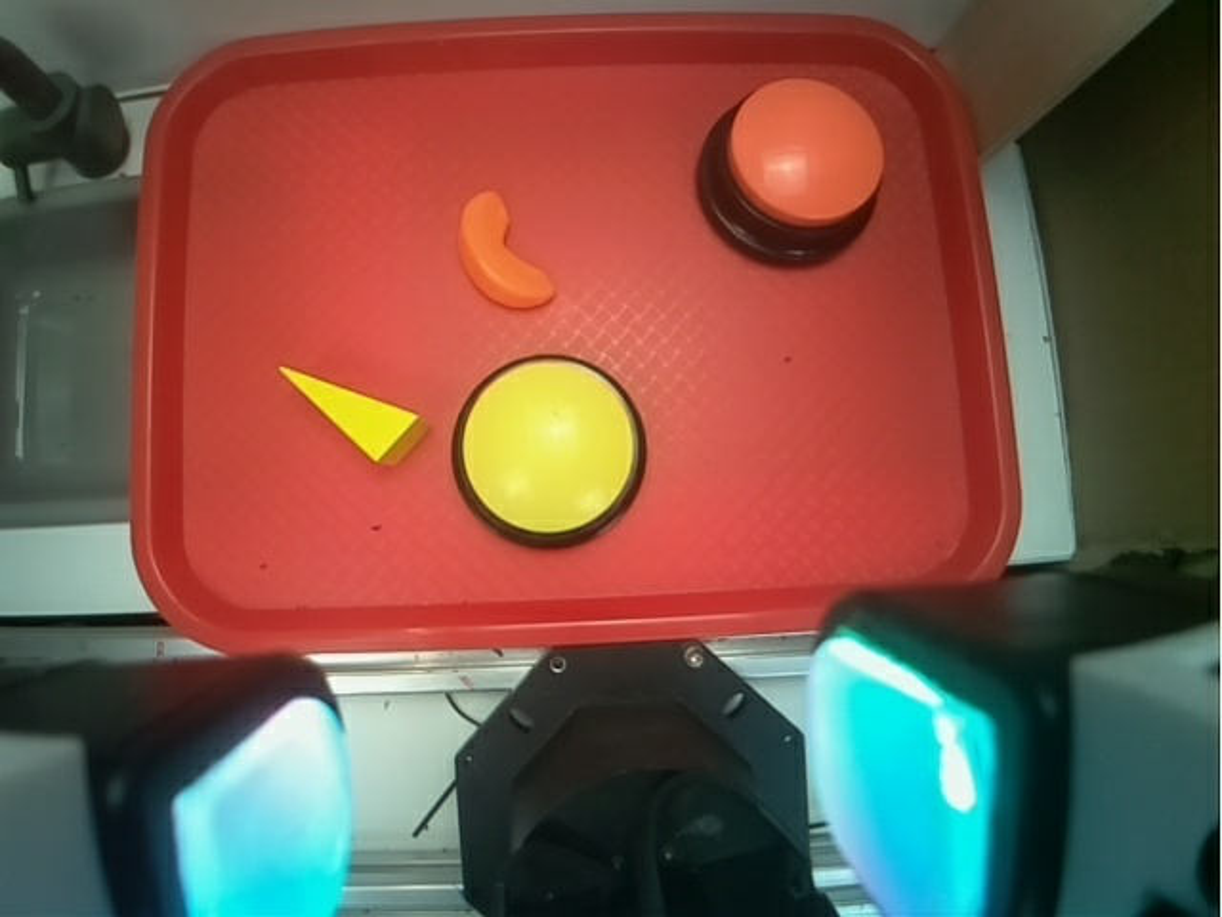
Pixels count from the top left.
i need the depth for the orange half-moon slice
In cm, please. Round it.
The range from the camera to the orange half-moon slice is 28 cm.
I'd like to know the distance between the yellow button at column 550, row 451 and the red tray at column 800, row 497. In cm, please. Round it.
Straight-line distance, the yellow button at column 550, row 451 to the red tray: 12 cm.
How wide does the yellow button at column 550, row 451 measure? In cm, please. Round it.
To grasp the yellow button at column 550, row 451, the gripper must open about 8 cm.
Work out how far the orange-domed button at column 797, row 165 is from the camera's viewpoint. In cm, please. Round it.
In this image, the depth of the orange-domed button at column 797, row 165 is roughly 27 cm.
